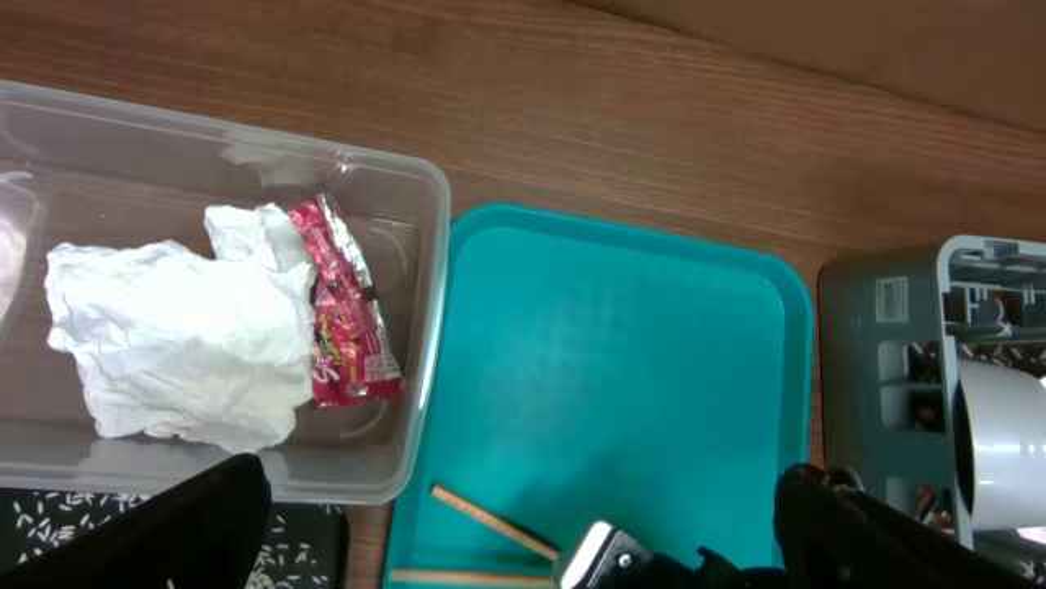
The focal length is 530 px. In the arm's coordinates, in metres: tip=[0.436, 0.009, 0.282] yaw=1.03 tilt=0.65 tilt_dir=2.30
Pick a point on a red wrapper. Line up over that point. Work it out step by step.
Red wrapper: at (353, 362)
Spot straight below the gripper: (432, 406)
Error right in the image ≈ -0.053 m
Error up in the image ≈ 0.030 m
Image right, in the arm's axes = (cos(yaw), sin(yaw)) = (cos(1.03), sin(1.03)) = (0.515, 0.857)
Image up, in the arm's axes = (-sin(yaw), cos(yaw)) = (-0.857, 0.515)
Move = error right × image right + error up × image up = -0.053 × (0.515, 0.857) + 0.030 × (-0.857, 0.515) = (-0.053, -0.030) m
Target = tip + move = (0.436, 0.009) + (-0.053, -0.030) = (0.383, -0.021) m
Distance to move = √((-0.053)² + (-0.030)²) = 0.061 m
Lined up before moving (within 0.02 m)? 0.061 ≥ 0.02, so no
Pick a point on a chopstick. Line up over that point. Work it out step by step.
Chopstick: at (442, 493)
Spot straight below the gripper: (432, 406)
Error right in the image ≈ 0.009 m
Error up in the image ≈ -0.058 m
Image right, in the arm's axes = (cos(yaw), sin(yaw)) = (cos(1.03), sin(1.03)) = (0.515, 0.857)
Image up, in the arm's axes = (-sin(yaw), cos(yaw)) = (-0.857, 0.515)
Move = error right × image right + error up × image up = 0.009 × (0.515, 0.857) + (-0.058) × (-0.857, 0.515) = (0.054, -0.022) m
Target = tip + move = (0.436, 0.009) + (0.054, -0.022) = (0.490, -0.013) m
Distance to move = √(0.054² + (-0.022)²) = 0.058 m
Lined up before moving (within 0.02 m)? 0.058 ≥ 0.02, so no
